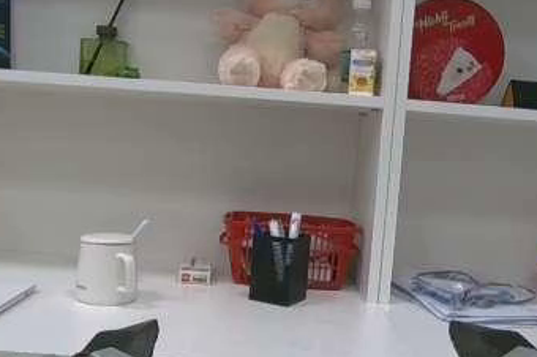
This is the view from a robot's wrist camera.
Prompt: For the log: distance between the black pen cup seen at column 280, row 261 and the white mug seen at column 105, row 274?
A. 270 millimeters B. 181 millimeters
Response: A

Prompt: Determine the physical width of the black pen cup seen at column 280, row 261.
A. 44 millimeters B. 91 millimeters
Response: B

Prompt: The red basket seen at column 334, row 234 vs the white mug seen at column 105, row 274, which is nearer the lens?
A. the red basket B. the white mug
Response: B

